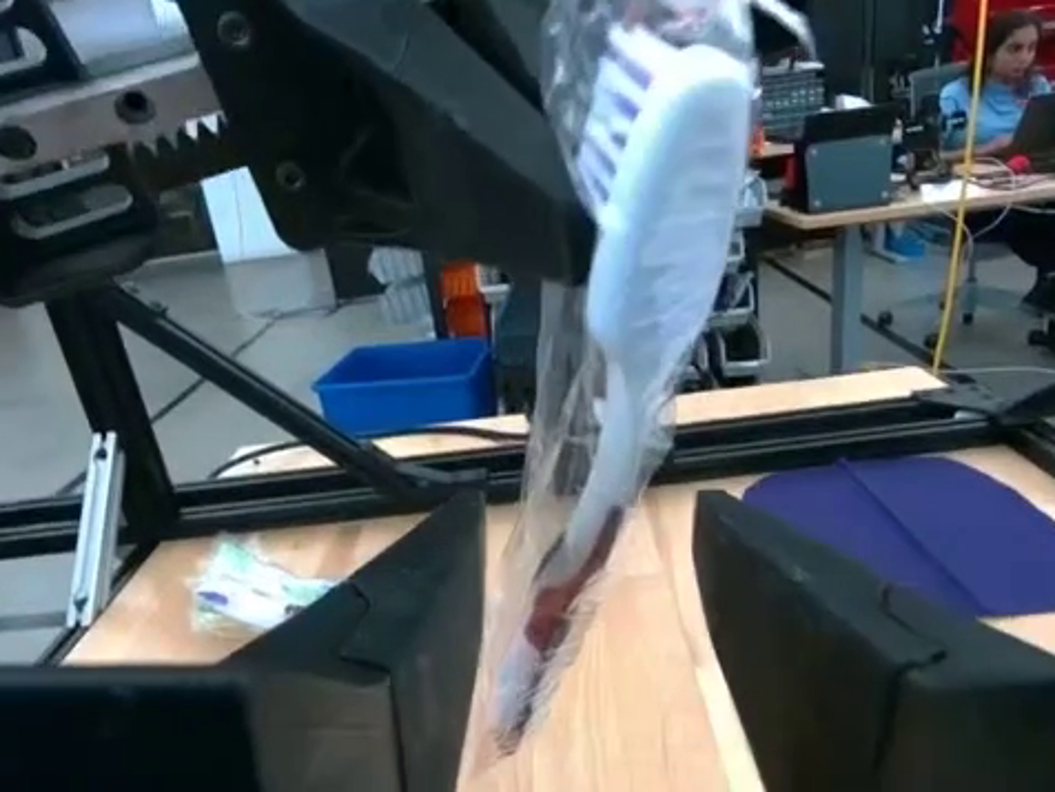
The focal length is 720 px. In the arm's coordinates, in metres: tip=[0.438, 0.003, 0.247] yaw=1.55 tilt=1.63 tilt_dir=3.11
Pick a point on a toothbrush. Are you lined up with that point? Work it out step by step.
Toothbrush: pixel (659, 156)
Spot straight below the gripper: (586, 516)
Offset right in the picture ~ 0.010 m
Offset up in the picture ~ -0.031 m, ignoring height (the point only appears above the landing spot because of the viewpoint)
Picture right, in the arm's axes = (cos(yaw), sin(yaw)) = (cos(1.55), sin(1.55)) = (0.021, 1.000)
Picture up, in the arm's axes = (-sin(yaw), cos(yaw)) = (-1.000, 0.021)
Move = offset right * picture right + offset up * picture up = 0.010 * (0.021, 1.000) + (-0.031) * (-1.000, 0.021) = (0.031, 0.009) m
Goal = tip + move = (0.438, 0.003) + (0.031, 0.009) = (0.469, 0.012) m
Distance to move = sqrt(0.031**2 + 0.009**2) = 0.032 m
Lined up (within 0.02 m)? 0.032 >= 0.02, so no
